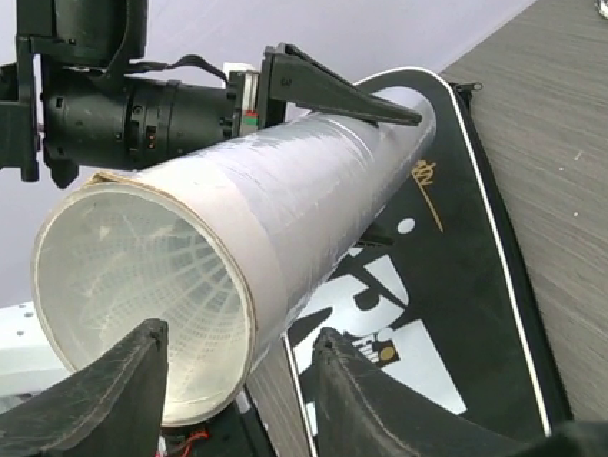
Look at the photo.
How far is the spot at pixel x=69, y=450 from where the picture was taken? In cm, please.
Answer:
6.6
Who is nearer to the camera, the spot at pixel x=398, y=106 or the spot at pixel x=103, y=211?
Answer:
spot at pixel x=103, y=211
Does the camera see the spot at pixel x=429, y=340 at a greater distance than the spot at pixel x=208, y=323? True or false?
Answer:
true
